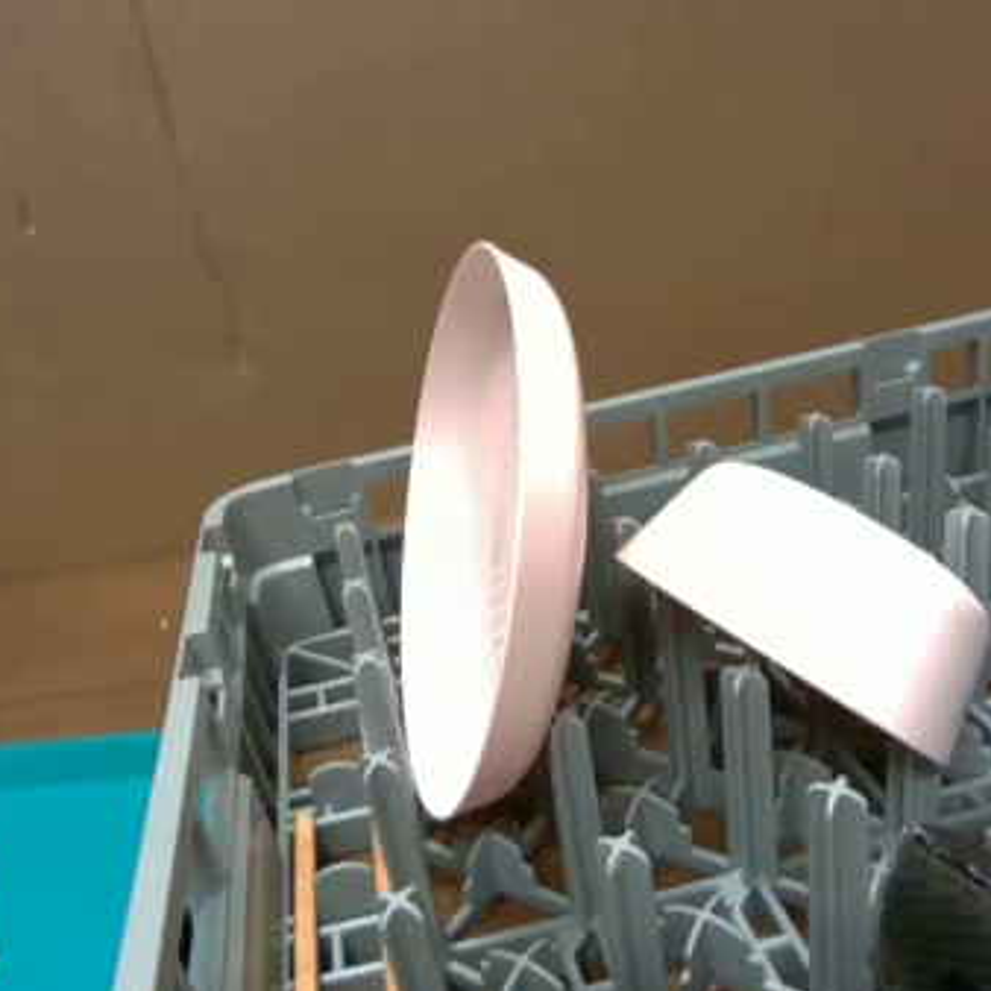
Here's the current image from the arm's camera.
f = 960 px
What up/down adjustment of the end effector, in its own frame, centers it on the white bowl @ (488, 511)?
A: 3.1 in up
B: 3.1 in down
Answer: B
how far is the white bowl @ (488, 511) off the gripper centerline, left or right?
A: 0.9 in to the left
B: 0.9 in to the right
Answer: B
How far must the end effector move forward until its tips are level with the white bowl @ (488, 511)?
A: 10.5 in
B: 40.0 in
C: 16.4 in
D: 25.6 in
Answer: A
